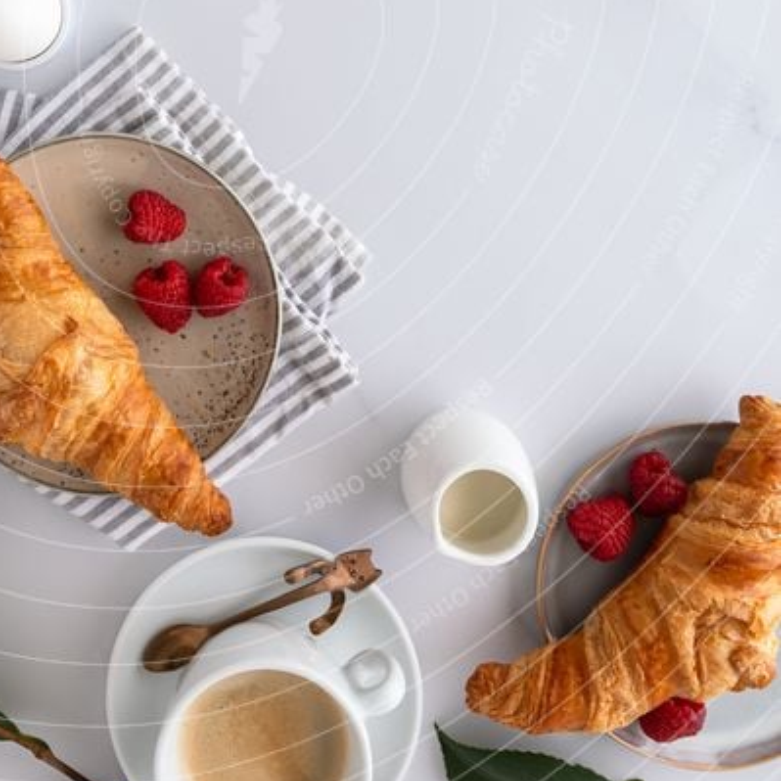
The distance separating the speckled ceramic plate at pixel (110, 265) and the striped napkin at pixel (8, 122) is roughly 3.0 inches.
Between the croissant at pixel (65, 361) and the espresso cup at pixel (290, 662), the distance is 6.0 inches.
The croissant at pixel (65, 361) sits 35.1 inches from the camera.
